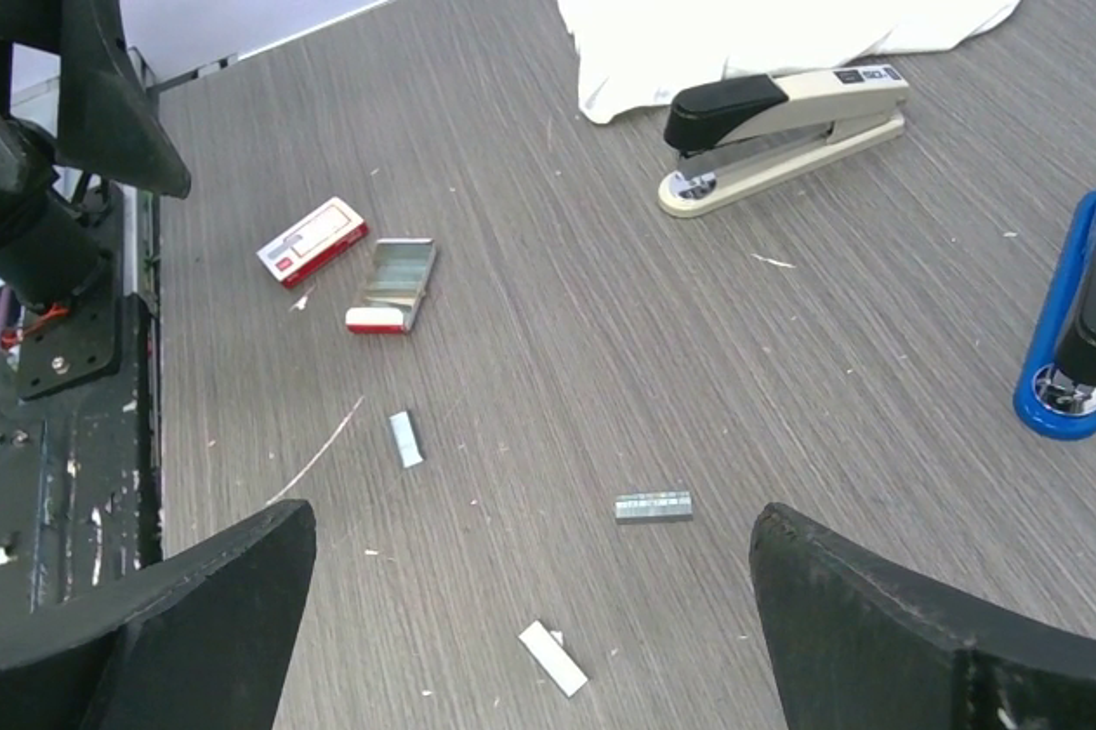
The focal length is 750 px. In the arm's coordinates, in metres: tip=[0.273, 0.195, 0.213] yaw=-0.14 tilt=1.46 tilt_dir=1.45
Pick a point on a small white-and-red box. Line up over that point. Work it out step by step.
Small white-and-red box: pixel (322, 235)
Going straight down, the gripper lands at: (612, 727)
Offset right in the image ~ -0.173 m
Offset up in the image ~ 0.312 m
Image right, in the arm's axes = (cos(yaw), sin(yaw)) = (cos(-0.14), sin(-0.14)) = (0.990, -0.140)
Image up, in the arm's axes = (-sin(yaw), cos(yaw)) = (0.140, 0.990)
Move = offset right * image right + offset up * image up = -0.173 * (0.990, -0.140) + 0.312 * (0.140, 0.990) = (-0.128, 0.333) m
Target = tip + move = (0.273, 0.195) + (-0.128, 0.333) = (0.145, 0.528) m
Length of the move = sqrt((-0.128)**2 + 0.333**2) = 0.357 m
Lined up to begin with (within 0.02 m)? 0.357 >= 0.02, so no
